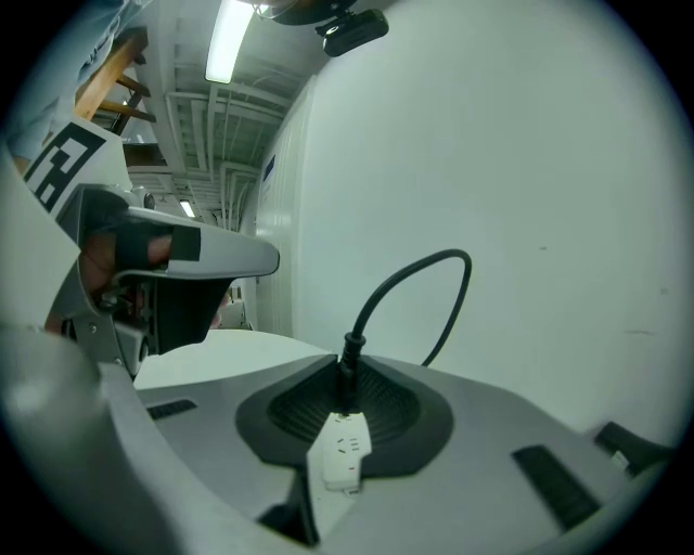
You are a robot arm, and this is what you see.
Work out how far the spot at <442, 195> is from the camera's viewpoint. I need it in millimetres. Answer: ~227mm
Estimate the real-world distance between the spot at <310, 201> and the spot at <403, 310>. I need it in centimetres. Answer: ~59.8cm
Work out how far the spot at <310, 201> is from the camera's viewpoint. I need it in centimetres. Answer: ~66.1cm
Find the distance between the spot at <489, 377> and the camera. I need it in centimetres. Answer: ~16.2cm
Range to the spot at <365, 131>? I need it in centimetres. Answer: ~39.5cm
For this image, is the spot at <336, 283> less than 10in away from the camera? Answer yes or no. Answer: no
